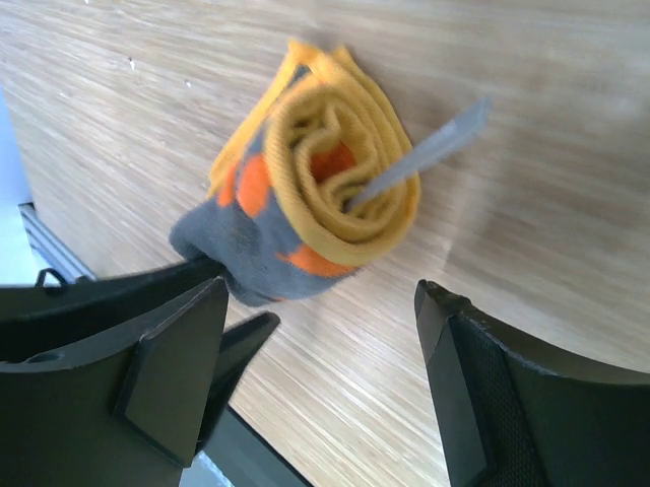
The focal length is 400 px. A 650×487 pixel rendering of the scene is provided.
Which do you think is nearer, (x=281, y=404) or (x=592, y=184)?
(x=592, y=184)

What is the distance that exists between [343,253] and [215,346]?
55 mm

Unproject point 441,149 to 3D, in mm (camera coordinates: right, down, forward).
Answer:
(41, -33, 140)

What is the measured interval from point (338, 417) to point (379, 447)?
31 millimetres

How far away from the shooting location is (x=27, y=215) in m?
0.602

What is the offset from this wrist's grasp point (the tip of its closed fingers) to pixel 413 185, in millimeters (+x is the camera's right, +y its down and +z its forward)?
(37, -41, 5)

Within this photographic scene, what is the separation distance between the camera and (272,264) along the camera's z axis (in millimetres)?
158

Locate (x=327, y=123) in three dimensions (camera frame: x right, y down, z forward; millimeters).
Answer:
(0, -43, 141)

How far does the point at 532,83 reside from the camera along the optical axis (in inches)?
4.81

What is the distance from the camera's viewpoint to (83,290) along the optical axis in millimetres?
175

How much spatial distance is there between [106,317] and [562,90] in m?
0.196

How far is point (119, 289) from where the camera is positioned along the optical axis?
17.9 centimetres

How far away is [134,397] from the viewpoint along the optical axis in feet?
0.267

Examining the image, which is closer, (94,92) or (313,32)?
(313,32)

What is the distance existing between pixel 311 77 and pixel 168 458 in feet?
0.452

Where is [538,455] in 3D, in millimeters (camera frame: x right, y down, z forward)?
(36, 36, 67)

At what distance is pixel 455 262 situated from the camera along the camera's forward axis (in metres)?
0.160

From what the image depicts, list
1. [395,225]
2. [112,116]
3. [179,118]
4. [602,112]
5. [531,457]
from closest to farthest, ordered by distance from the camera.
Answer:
[531,457] → [602,112] → [395,225] → [179,118] → [112,116]

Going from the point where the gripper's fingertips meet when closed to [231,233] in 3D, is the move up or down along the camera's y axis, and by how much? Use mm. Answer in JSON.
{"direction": "up", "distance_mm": 22}

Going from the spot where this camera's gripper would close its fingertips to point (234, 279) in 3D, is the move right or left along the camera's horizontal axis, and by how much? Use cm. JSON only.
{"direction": "left", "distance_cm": 4.4}

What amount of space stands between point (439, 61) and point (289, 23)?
2.90 inches

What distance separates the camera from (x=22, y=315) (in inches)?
6.08

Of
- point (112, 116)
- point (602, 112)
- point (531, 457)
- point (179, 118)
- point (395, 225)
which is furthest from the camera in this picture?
point (112, 116)

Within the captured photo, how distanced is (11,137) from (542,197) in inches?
27.09

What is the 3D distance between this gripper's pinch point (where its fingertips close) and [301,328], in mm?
101

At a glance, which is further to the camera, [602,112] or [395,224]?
[395,224]

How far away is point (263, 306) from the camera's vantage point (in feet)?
0.857
